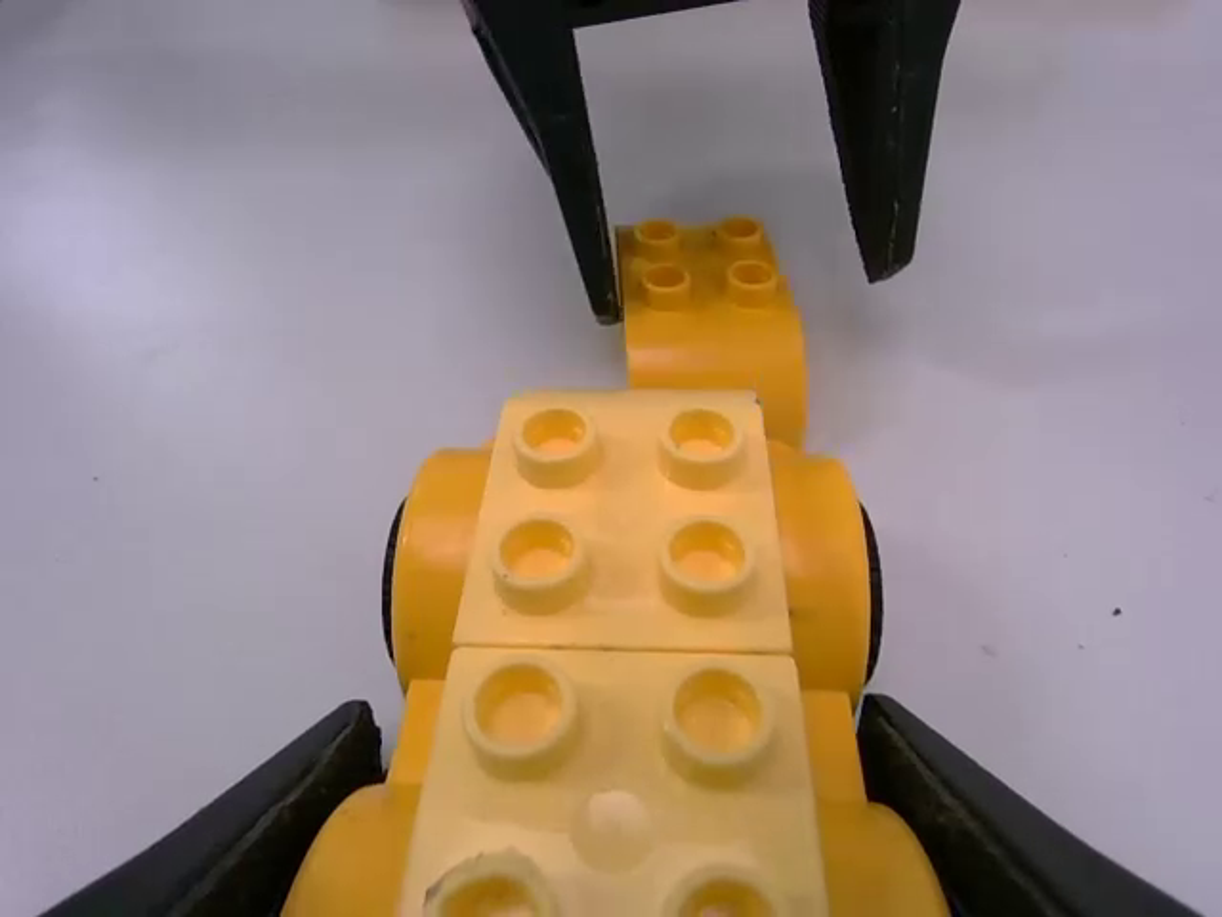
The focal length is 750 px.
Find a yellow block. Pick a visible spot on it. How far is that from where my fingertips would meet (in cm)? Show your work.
Where the fingertips would meet: pixel (618, 742), depth ≈ 9.5 cm
Yellow block: pixel (711, 316), depth ≈ 13.7 cm
Ahead = object depth − fingertip depth = 13.7 − 9.5 = 4.2 cm
Right of the fingertips ≈ 1.7 cm
Down from the fingertips ≈ -6.2 cm
Total distance = √(ahead² + right² + down²) = √(4.2² + 1.7² + (-6.2)²) = 7.7 cm
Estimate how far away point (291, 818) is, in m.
0.070
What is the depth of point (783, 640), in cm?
6.7
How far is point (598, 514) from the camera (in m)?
0.077
